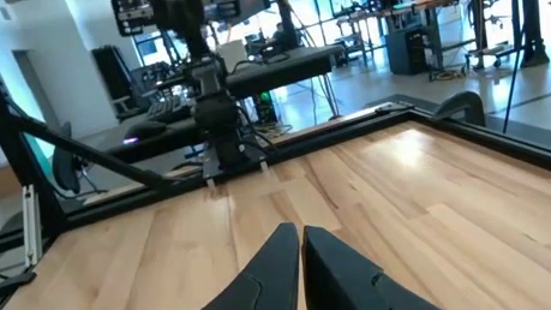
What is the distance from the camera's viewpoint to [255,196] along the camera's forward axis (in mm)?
644

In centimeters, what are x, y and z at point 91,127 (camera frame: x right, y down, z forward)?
(-267.2, -39.1, 558.4)

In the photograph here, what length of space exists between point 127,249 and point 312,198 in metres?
0.292

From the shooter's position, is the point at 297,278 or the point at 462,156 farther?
the point at 462,156

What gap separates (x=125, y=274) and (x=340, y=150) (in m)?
0.430

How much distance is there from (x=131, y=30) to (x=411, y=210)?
1.538 feet

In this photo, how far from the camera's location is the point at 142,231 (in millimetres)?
631

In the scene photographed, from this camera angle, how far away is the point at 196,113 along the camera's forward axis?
2.370 feet

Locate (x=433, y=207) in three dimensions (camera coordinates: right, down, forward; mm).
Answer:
(191, 63, 468)

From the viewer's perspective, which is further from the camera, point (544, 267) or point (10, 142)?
point (10, 142)

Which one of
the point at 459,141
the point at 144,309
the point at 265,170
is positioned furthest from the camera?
the point at 265,170

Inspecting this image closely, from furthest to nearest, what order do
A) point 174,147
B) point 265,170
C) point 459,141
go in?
point 174,147
point 265,170
point 459,141

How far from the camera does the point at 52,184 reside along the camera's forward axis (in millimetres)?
729

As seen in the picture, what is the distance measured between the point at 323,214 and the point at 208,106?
1.062 feet

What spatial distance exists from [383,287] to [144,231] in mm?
616

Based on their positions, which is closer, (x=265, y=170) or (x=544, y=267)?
(x=544, y=267)

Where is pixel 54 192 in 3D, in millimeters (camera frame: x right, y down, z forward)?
(-419, 72, 721)

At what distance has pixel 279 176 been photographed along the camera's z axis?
2.289 ft

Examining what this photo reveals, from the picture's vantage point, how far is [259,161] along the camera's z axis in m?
0.750

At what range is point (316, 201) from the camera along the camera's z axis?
565 mm

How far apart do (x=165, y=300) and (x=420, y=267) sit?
0.914 feet

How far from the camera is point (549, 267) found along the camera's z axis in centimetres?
33.3

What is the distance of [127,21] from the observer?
1.867 ft
